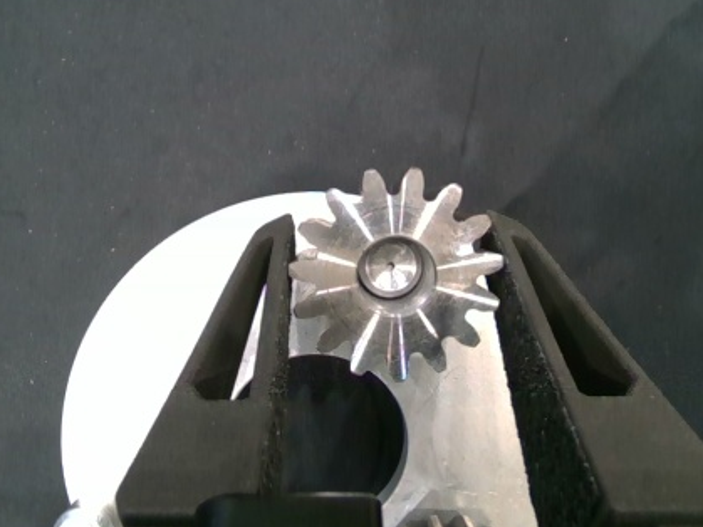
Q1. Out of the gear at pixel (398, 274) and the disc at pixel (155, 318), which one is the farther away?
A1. the disc

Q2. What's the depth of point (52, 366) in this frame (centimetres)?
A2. 15.1 cm

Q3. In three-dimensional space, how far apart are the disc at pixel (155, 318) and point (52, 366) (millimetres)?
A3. 36 mm

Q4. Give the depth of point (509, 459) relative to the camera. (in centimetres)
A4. 15.3 cm

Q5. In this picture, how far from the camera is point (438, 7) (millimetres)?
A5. 150 mm

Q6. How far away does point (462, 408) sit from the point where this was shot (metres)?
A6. 0.151 m

